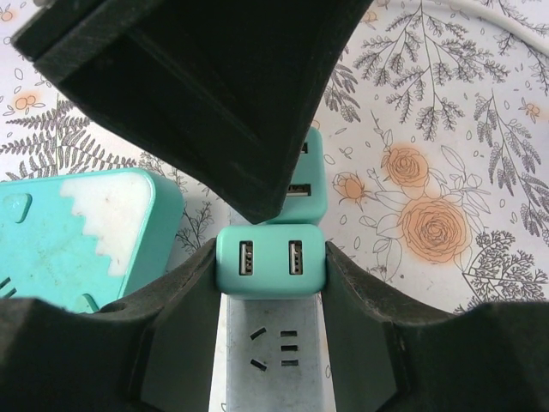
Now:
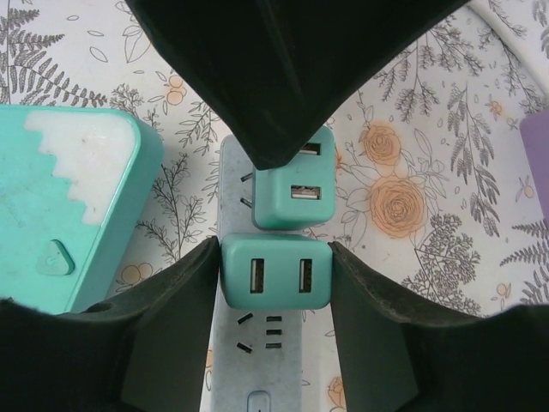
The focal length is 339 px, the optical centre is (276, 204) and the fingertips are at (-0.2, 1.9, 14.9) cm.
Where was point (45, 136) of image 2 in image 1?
[76, 200]
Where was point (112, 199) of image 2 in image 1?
[133, 250]
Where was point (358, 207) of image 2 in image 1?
[390, 234]
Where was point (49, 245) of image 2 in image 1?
[80, 299]
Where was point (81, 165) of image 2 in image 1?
[106, 221]
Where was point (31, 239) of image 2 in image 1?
[65, 296]
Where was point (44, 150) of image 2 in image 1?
[75, 212]
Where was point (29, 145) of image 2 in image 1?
[64, 209]
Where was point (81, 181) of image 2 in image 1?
[106, 236]
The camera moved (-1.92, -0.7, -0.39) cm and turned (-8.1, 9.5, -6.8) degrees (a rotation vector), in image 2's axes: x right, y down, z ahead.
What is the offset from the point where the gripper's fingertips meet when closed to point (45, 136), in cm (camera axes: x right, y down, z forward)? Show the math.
In image 1: (76, 200)
Lens distortion: small
With the camera's turn undone = (76, 200) rotated by (8.1, -9.5, 6.8) degrees = (-8, 117)
Disparity in x = -8 - 45 = -53 px
Pixels from centre = -8 - 276 = -284 px
Depth = (focal length * move right - pixels from centre * move ahead) / disparity = (339 * (-1.92) - (-284) * (-0.39)) / (-53) = (-650.88 - 110.76) / (-53) = -761.64 / (-53) = 14.4 cm
Right of the camera = (x - centre x) * depth / focal length = (45 - 276) * 14.4 / 339 = -9.8 cm
Down from the camera = (y - centre y) * depth / focal length = (136 - 204) * 14.4 / 339 = -2.9 cm
Offset = (right, down, depth) - fingertips = (-9.8, -2.9, 14.4) - (-0.2, 1.9, 14.9) = (-9.6, -4.8, -0.5) cm
Between the fingers? no
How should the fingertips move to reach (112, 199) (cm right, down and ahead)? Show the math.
In image 1: (133, 250)
Lens distortion: small
With the camera's turn undone = (133, 250) rotated by (8.1, -9.5, 6.8) degrees = (60, 182)
Disparity in x = 60 - 112 = -52 px
Pixels from centre = 60 - 276 = -216 px
Depth = (focal length * move right - pixels from centre * move ahead) / disparity = (339 * (-1.92) - (-216) * (-0.39)) / (-52) = (-650.88 - 84.24) / (-52) = -735.12 / (-52) = 14.1 cm
Right of the camera = (x - centre x) * depth / focal length = (112 - 276) * 14.1 / 339 = -6.8 cm
Down from the camera = (y - centre y) * depth / focal length = (199 - 204) * 14.1 / 339 = -0.2 cm
Offset = (right, down, depth) - fingertips = (-6.8, -0.2, 14.1) - (-0.2, 1.9, 14.9) = (-6.6, -2.1, -0.8) cm
Between the fingers? no
